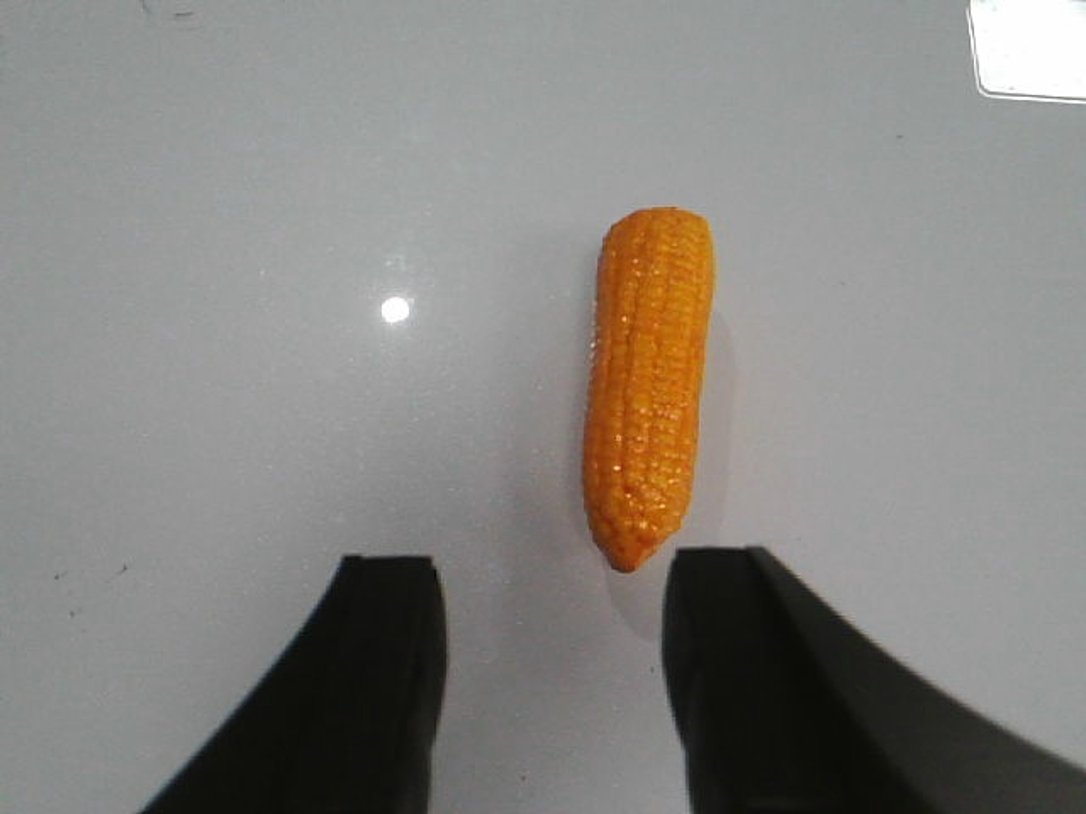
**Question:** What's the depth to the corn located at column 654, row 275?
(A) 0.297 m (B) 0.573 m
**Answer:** A

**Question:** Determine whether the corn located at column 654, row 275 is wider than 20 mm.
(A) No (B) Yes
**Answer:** B

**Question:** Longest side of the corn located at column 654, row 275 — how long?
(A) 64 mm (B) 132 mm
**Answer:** B

